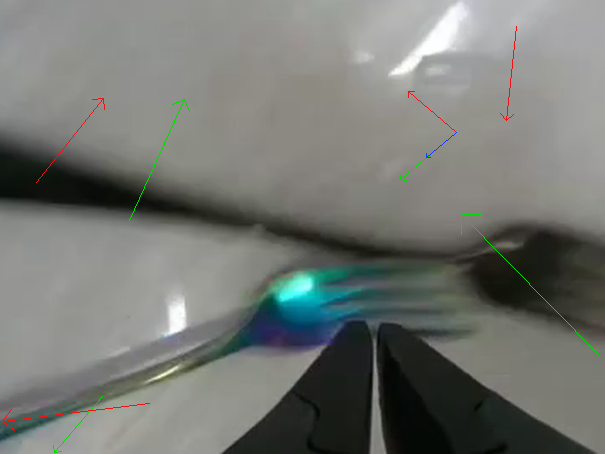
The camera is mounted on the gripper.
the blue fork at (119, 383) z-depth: 14 centimetres
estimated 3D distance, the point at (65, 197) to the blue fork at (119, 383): 5 centimetres
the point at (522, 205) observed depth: 13 centimetres
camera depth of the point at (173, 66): 11 centimetres
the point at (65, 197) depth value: 12 centimetres
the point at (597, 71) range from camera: 12 centimetres
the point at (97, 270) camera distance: 13 centimetres
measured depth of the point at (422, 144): 12 centimetres
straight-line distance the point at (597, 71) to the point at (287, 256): 8 centimetres
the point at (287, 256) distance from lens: 13 centimetres
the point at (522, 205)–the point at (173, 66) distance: 8 centimetres
